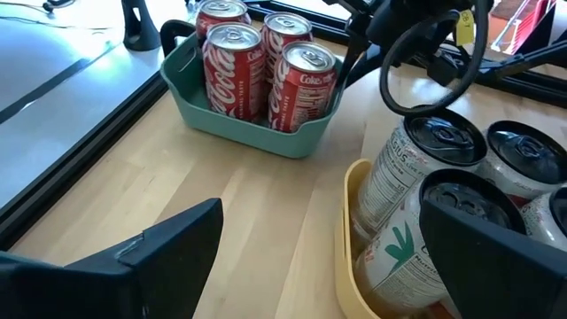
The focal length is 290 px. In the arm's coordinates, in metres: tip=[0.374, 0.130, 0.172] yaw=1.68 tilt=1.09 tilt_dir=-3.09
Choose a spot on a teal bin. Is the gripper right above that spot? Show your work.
Teal bin: at (257, 133)
Where the gripper would land: below the image
Error right in the image ≈ -0.029 m
Error up in the image ≈ 0.188 m
Image right, in the arm's axes = (cos(yaw), sin(yaw)) = (cos(1.68), sin(1.68)) = (-0.109, 0.994)
Image up, in the arm's axes = (-sin(yaw), cos(yaw)) = (-0.994, -0.109)
Move = error right × image right + error up × image up = -0.029 × (-0.109, 0.994) + 0.188 × (-0.994, -0.109) = (-0.184, -0.049) m
New position = tip + move = (0.374, 0.130) + (-0.184, -0.049) = (0.190, 0.081) m
Length of the move = √((-0.184)² + (-0.049)²) = 0.190 m
Lined up (within 0.02 m)? 0.190 ≥ 0.02, so no
